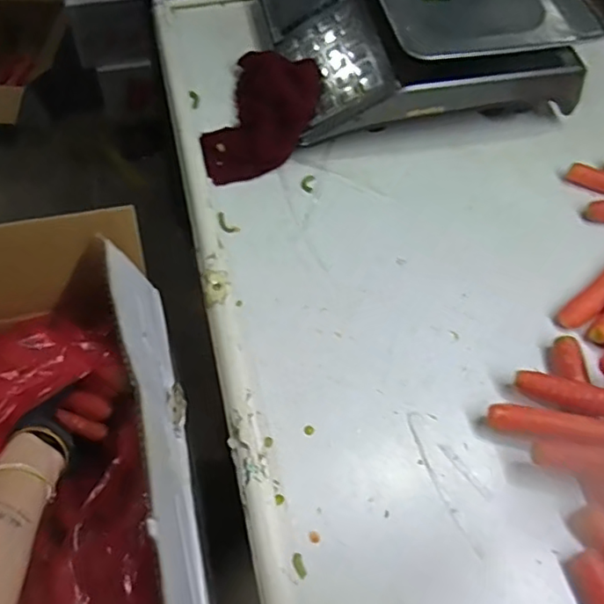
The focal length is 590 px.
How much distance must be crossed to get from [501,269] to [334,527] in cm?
34.1

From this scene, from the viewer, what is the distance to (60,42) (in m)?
1.595

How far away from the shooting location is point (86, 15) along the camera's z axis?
138.7cm

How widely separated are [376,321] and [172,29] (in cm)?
50.5

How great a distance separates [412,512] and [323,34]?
22.92 inches

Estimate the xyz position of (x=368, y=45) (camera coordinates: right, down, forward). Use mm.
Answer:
(80, -314, 737)

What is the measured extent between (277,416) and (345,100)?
1.266 feet

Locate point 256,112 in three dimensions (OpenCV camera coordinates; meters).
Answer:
(-0.057, -0.228, 0.715)

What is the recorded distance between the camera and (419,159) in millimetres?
742

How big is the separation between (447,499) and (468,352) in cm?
15.3

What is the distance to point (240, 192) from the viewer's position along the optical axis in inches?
27.41

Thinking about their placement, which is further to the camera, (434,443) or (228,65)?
(228,65)

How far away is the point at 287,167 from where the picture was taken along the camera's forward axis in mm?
718

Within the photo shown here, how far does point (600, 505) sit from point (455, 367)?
169 millimetres

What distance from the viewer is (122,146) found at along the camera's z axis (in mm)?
1636

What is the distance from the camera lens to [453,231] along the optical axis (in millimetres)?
693

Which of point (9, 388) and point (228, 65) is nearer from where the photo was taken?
point (9, 388)

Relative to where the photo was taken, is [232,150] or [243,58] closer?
[232,150]

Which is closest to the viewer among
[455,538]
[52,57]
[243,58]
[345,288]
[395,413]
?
[455,538]

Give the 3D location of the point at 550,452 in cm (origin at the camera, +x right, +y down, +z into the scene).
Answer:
(22.2, 13.6, 54.5)

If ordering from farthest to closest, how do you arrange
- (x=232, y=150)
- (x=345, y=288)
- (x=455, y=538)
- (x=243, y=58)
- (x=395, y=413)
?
(x=243, y=58) > (x=232, y=150) > (x=345, y=288) > (x=395, y=413) > (x=455, y=538)

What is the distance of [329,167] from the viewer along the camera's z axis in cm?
72.5

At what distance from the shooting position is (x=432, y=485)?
0.538 metres
